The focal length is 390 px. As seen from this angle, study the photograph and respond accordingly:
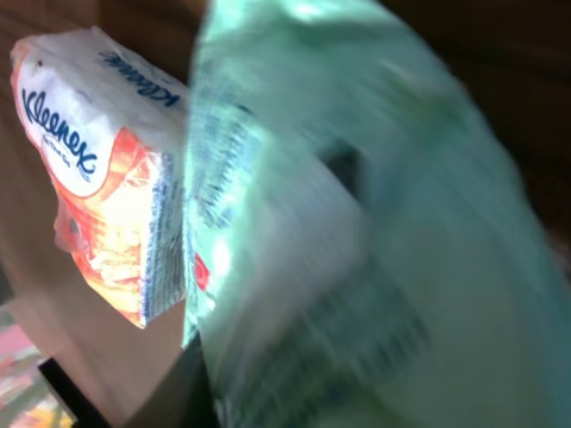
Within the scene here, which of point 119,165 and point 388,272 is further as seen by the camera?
point 119,165

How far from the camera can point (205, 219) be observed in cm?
6.3

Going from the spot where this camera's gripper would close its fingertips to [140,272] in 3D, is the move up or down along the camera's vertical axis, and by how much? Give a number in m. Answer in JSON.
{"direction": "up", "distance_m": 0.020}

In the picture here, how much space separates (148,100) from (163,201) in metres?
0.023

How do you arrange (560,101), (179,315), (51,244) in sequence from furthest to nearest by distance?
(51,244) > (179,315) > (560,101)

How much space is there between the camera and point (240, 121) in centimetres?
6.0

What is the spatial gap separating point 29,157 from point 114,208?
0.502 ft

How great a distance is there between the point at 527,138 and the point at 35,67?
9.8cm

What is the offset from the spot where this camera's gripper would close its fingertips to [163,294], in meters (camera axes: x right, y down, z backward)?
(-0.027, -0.012, -0.009)

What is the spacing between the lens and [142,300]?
0.101 metres

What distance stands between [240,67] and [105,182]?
39 millimetres

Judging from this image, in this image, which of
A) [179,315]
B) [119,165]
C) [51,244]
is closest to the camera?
[119,165]

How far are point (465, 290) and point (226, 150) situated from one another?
40mm

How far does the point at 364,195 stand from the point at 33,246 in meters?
0.301

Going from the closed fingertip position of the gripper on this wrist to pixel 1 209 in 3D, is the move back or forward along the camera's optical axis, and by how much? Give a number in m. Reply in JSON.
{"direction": "forward", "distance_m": 0.201}

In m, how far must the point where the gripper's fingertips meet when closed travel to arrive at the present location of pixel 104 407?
0.382

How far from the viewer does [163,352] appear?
193 mm

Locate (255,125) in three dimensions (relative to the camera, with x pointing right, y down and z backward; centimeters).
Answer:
(-0.5, -1.4, -5.9)

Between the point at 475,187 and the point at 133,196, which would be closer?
the point at 475,187

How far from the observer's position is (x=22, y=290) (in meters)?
0.405

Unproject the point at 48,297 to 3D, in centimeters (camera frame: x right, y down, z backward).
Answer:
(-20.8, 7.4, -32.3)

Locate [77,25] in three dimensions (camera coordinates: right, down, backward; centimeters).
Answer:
(-6.3, -5.8, -11.3)

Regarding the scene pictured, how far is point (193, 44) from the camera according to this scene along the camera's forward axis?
88 millimetres

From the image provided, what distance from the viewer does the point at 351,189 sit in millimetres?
55

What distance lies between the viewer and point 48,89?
81 mm

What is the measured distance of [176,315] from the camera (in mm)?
163

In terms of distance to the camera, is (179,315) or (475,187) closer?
(475,187)
